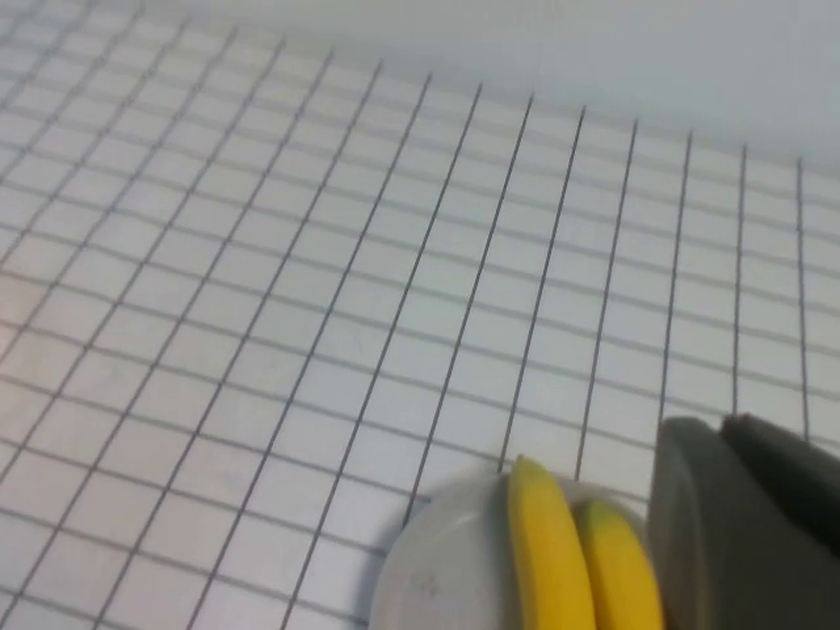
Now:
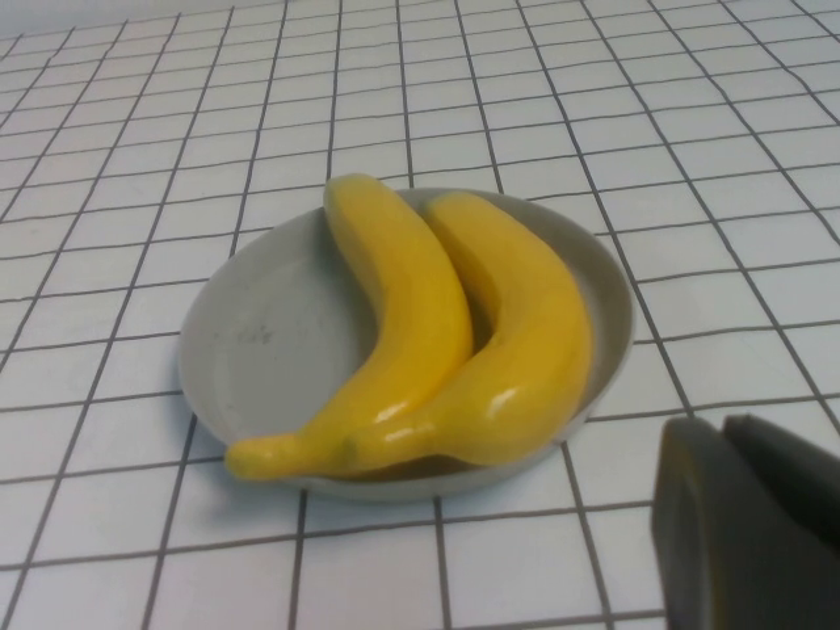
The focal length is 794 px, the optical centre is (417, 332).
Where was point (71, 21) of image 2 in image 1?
[328, 58]
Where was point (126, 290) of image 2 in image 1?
[335, 476]
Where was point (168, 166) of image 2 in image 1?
[388, 320]
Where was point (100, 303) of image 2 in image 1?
[313, 484]
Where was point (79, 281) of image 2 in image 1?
[300, 448]
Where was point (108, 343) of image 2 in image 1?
[314, 536]
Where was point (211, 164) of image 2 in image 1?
[423, 337]
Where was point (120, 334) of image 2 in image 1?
[324, 528]
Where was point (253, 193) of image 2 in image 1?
[451, 394]
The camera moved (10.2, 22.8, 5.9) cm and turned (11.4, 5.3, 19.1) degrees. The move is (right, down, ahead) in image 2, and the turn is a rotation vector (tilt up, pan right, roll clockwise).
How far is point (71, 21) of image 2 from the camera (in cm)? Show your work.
Match in image 1: (328, 58)
Lens distortion: small
Corrected for the turn = (328, 58) rotated by (-11.4, -5.3, -19.1) degrees = (201, 274)
Disparity in y = 274 - 21 = 253 px
Pixels from centre = 274 - 332 = -58 px
Depth = (focal length × move down - pixels from centre × move ahead) / disparity = (794 × 22.8 - (-58) × 5.9) / 253 = (18103.2 - (-342.2)) / 253 = 18445.4 / 253 = 72.9 cm
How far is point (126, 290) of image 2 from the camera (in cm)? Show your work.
Match in image 1: (335, 476)
Lens distortion: small
Corrected for the turn = (335, 476) rotated by (-11.4, -5.3, -19.1) degrees = (337, 681)
Disparity in y = 681 - 290 = 391 px
Pixels from centre = 681 - 332 = 349 px
Depth = (focal length × move down - pixels from centre × move ahead) / disparity = (794 × 22.8 - 349 × 5.9) / 391 = (18103.2 - 2059.1) / 391 = 16044.1 / 391 = 41.0 cm
